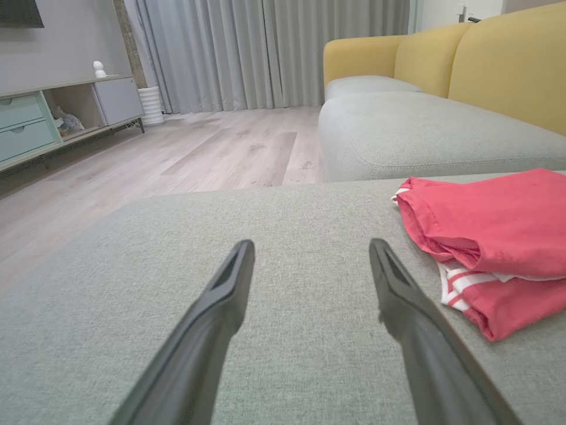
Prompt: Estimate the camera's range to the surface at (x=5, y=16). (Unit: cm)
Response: Close to 182.3cm.

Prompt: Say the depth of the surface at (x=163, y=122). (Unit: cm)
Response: Its depth is about 325.4cm.

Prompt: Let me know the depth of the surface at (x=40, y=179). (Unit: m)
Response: Somewhere near 1.843m.

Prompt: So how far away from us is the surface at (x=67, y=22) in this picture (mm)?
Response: Roughly 2399mm from the viewpoint.

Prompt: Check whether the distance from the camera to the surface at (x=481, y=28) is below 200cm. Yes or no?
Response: yes

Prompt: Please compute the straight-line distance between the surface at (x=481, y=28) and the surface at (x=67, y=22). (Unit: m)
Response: My estimate is 2.933m.

